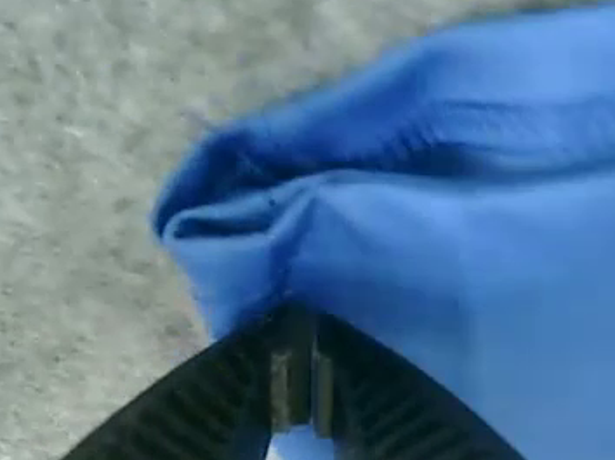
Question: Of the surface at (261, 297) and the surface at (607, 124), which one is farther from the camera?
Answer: The surface at (261, 297).

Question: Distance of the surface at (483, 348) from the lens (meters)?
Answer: It's about 0.136 m away.

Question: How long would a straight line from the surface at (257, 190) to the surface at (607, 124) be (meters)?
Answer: 0.053 m

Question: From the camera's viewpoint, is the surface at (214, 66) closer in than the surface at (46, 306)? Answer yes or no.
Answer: Yes

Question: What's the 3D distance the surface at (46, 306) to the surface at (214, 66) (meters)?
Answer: Around 0.064 m.

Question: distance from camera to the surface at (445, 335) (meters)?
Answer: 0.136 m.

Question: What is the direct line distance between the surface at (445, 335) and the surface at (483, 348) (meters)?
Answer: They're about 0.007 m apart.

